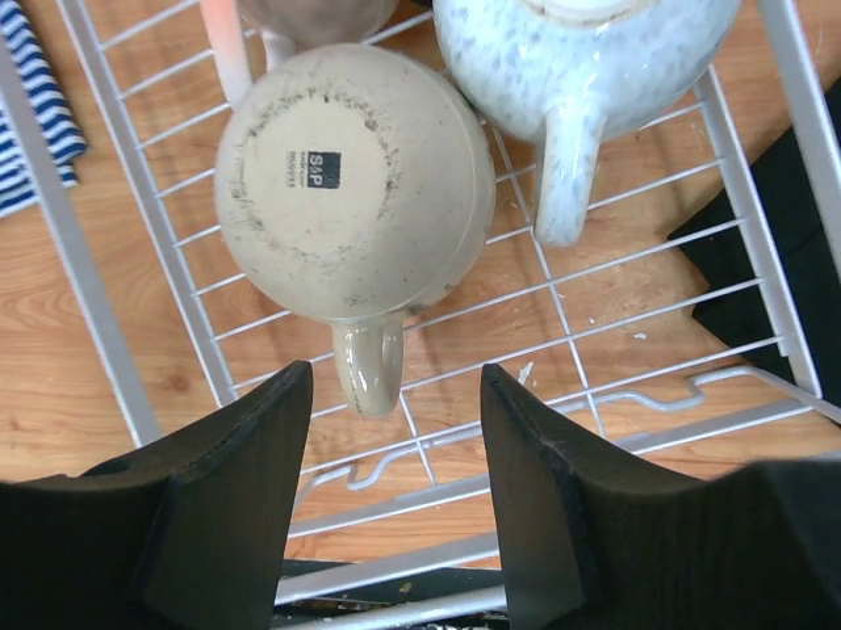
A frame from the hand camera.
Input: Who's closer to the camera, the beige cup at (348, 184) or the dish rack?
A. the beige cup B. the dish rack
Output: A
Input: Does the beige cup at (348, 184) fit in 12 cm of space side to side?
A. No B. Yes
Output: B
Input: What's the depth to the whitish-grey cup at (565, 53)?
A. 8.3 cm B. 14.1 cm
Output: B
